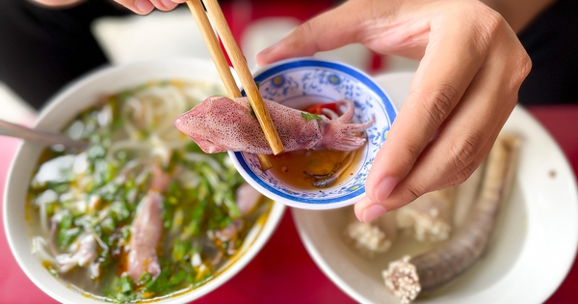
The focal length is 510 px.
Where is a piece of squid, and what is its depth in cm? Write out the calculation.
Location: (287, 122)
Endpoints: (175, 124), (362, 131)
Size in the image = √((362 - 175)² + (131 - 124)²) = 187 px
Actual size ≈ 9.3 cm
Distance = focal length × actual size / size in the image = 510 × 9.3 / 187 = 25.4 cm
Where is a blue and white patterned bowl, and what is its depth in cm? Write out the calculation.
Location: (320, 91)
Endpoints: (297, 207), (339, 64)
Size in the image = √((339 - 297)² + (207 - 64)²) = 149 px
Actual size ≈ 8.2 cm
Distance = focal length × actual size / size in the image = 510 × 8.2 / 149 = 28.1 cm
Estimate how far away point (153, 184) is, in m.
0.33
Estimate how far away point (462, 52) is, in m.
0.24
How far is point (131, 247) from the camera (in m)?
0.30
